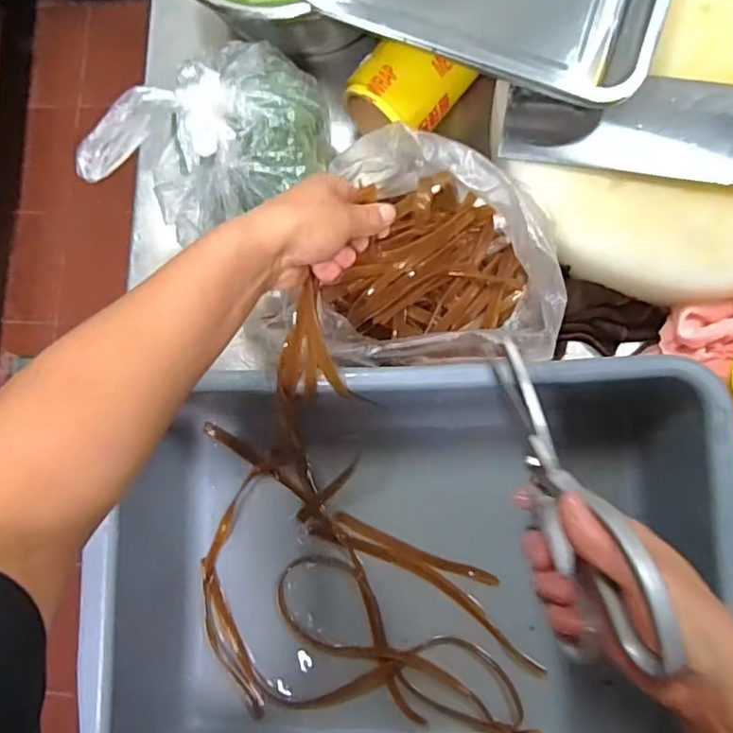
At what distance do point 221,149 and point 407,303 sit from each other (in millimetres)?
205

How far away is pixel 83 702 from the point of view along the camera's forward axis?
45.0 cm

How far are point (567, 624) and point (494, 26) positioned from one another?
0.508 metres

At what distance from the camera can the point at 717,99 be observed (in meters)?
0.531

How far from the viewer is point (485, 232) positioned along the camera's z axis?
561mm

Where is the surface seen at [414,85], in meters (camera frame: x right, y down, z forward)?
(0.045, -0.263, 0.566)

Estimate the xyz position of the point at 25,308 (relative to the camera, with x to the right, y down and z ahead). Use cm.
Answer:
(-87.5, -14.6, 152.5)

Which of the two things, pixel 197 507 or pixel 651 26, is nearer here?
pixel 651 26

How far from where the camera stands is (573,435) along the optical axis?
581mm

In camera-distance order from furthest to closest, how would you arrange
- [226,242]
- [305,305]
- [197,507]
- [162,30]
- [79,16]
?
[79,16] > [162,30] > [197,507] > [305,305] > [226,242]

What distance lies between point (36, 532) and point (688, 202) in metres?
0.568

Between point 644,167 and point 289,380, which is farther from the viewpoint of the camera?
point 644,167

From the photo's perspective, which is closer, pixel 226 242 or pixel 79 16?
pixel 226 242

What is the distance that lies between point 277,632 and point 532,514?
319 mm

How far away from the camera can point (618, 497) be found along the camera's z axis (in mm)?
554

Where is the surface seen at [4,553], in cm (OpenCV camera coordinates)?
(-16.3, 8.4, 26.2)

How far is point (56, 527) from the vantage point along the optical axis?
27.9 cm

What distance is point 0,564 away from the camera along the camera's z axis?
0.851 feet

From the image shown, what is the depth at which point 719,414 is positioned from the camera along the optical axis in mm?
427

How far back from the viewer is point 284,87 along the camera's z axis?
0.528 meters

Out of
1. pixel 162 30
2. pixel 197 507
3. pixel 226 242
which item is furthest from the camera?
pixel 162 30

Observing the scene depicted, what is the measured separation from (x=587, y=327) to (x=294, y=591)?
1.279ft

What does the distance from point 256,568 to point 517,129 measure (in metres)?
0.491
